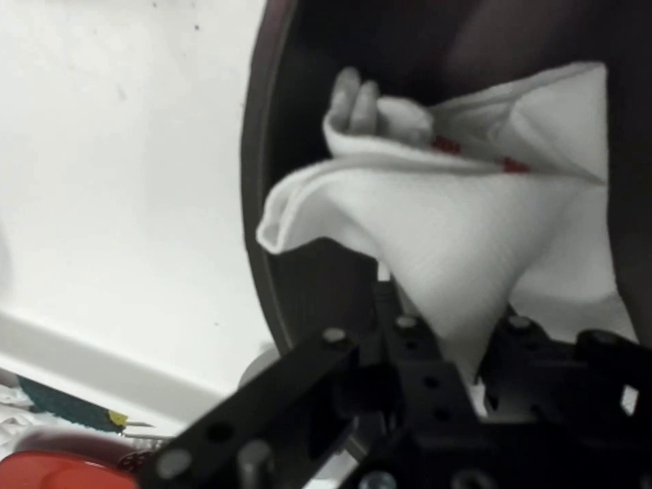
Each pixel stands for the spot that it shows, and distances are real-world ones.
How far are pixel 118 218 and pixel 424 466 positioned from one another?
8.08 inches

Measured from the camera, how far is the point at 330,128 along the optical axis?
5.78 inches

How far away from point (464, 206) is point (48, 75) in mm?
174

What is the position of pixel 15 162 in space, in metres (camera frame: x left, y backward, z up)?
(0.145, -0.236, 0.038)

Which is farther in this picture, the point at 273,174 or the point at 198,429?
the point at 273,174

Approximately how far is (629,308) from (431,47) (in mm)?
122

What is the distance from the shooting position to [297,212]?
0.144m

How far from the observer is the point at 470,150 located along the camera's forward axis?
153 millimetres

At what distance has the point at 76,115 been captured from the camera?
0.693 ft

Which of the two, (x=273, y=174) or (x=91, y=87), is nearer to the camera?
(x=273, y=174)

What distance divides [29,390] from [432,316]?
0.308 metres

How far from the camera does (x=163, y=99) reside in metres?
0.196

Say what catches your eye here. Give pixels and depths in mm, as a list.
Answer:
- white towel (453,223): 134 mm

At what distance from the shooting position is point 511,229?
0.133 m

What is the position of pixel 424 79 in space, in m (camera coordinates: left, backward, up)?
(-0.032, -0.162, 0.054)

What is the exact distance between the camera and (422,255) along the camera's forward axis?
0.137m

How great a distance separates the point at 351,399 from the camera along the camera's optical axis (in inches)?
4.68

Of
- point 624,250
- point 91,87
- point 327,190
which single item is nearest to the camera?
point 327,190
